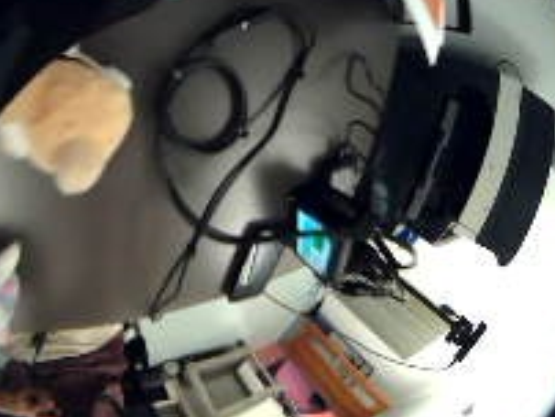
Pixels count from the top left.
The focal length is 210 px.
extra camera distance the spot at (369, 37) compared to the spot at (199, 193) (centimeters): 4
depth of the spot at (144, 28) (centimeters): 9
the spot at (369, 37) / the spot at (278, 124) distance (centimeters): 22
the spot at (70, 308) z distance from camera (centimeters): 16
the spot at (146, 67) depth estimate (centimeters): 11
